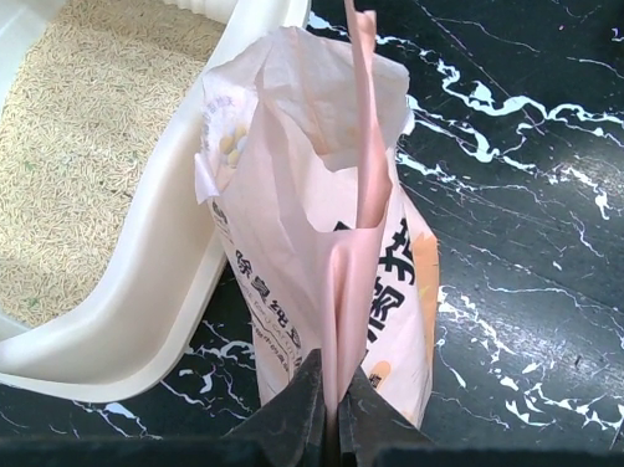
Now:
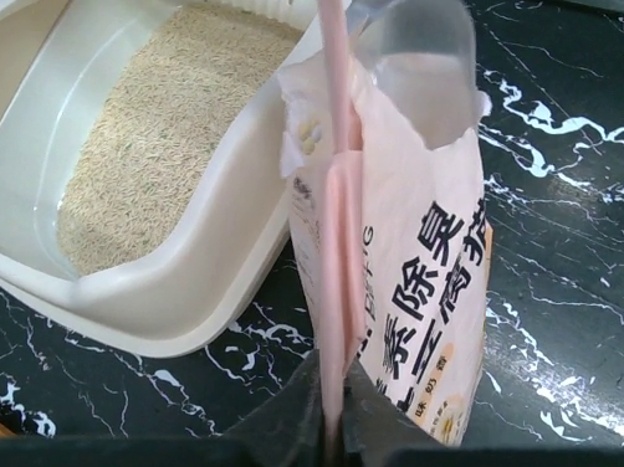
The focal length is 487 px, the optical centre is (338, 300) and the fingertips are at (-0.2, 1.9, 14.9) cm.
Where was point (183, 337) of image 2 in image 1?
[135, 375]
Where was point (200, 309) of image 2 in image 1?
[151, 342]
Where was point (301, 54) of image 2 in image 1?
[228, 50]
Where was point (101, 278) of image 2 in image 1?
[30, 338]
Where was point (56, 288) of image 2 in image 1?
out of view
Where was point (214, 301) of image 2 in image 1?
[165, 329]
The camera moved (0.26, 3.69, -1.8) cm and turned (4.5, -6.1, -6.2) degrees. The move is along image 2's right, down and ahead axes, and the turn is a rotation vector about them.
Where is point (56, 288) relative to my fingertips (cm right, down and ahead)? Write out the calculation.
Match in image 1: out of view, so can't triangulate
Depth ≈ 29.8 cm
Right of the camera ≈ -17.5 cm
Down from the camera ≈ -0.7 cm
From the fingertips = (right, down, depth) - fingertips = (-17.5, -0.7, 29.8) - (-0.2, 1.9, 14.9) = (-17.3, -2.6, 14.9) cm
Between the fingers? no
